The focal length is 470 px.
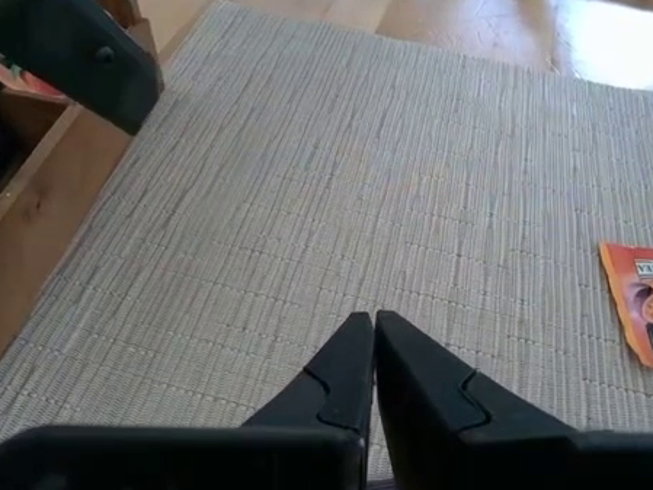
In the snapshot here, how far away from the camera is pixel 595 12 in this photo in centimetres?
43.3

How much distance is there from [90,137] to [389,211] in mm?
163

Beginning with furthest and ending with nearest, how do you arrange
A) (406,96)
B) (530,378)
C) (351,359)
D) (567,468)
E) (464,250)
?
(406,96) → (464,250) → (530,378) → (351,359) → (567,468)

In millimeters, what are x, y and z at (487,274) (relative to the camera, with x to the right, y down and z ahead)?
(86, 16, 254)

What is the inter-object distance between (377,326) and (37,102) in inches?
8.84

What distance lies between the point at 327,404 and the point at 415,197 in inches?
9.01

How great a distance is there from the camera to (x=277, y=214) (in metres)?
0.263

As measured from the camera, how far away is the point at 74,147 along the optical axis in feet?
0.731

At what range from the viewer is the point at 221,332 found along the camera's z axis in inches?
8.64

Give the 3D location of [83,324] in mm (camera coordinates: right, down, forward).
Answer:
(-112, 37, 213)

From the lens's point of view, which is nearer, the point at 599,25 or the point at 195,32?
the point at 195,32

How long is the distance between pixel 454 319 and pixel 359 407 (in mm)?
182

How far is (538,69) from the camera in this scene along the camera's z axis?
371 millimetres

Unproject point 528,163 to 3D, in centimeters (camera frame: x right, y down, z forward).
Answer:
(13.1, -5.3, 30.7)

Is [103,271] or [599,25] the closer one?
[103,271]

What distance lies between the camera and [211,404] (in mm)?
199

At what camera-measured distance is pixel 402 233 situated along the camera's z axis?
264 mm

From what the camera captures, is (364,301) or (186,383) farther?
(364,301)

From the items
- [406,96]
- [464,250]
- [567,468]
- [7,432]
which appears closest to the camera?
[567,468]

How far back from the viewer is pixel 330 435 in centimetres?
3.5

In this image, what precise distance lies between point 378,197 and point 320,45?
0.152m

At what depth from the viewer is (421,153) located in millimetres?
302

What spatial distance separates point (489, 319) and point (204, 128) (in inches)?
7.94
